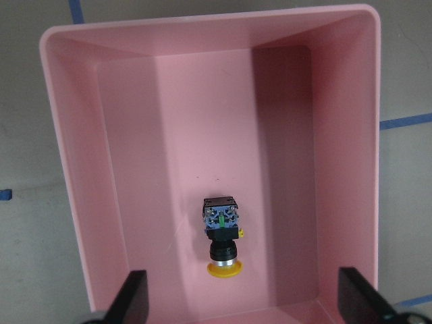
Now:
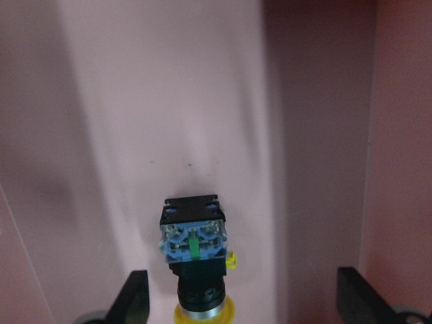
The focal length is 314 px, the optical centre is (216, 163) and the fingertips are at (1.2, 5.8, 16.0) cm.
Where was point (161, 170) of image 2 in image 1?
[203, 182]
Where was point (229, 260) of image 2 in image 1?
[240, 231]
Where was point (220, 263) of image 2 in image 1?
[235, 230]
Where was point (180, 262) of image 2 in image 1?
[214, 229]
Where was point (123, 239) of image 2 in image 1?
[179, 223]
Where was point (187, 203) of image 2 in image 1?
[217, 199]
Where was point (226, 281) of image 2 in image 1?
[237, 247]
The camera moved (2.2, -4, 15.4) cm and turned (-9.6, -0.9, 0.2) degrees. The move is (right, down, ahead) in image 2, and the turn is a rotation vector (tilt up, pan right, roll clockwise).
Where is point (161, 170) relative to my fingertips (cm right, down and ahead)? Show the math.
In image 1: (203, 182)
Lens distortion: small
Without the rotation = (203, 182) rotated by (9.6, 0.9, -0.2) degrees = (208, 129)
Parallax in x = 208 - 161 = 47 px
Pixels from centre = 208 - 216 = -8 px
Depth = (focal length * move right - pixels from centre * move ahead) / parallax = (314 * 2.2 - (-8) * 15.4) / 47 = (690.8 - (-123.2)) / 47 = 814 / 47 = 17.3 cm
Right of the camera = (x - centre x) * depth / focal length = (161 - 216) * 17.3 / 314 = -3.0 cm
Down from the camera = (y - centre y) * depth / focal length = (170 - 163) * 17.3 / 314 = 0.4 cm
Offset = (right, down, depth) - fingertips = (-3.0, 0.4, 17.3) - (1.2, 5.8, 16.0) = (-4.2, -5.4, 1.3) cm
Between the fingers? no
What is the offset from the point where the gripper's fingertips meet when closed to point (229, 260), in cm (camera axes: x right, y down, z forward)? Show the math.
In image 1: (240, 231)
Lens distortion: small
Without the rotation = (240, 231) rotated by (9.6, 0.9, -0.2) degrees = (245, 177)
Parallax in y = 177 - 260 = -83 px
Pixels from centre = 177 - 163 = 14 px
Depth = (focal length * move down - pixels from centre * move ahead) / parallax = (314 * (-4) - 14 * 15.4) / (-83) = (-1256 - 215.6) / (-83) = -1471.6 / (-83) = 17.7 cm
Right of the camera = (x - centre x) * depth / focal length = (229 - 216) * 17.7 / 314 = 0.7 cm
Down from the camera = (y - centre y) * depth / focal length = (260 - 163) * 17.7 / 314 = 5.5 cm
Offset = (right, down, depth) - fingertips = (0.7, 5.5, 17.7) - (1.2, 5.8, 16.0) = (-0.5, -0.3, 1.7) cm
Between the fingers? no
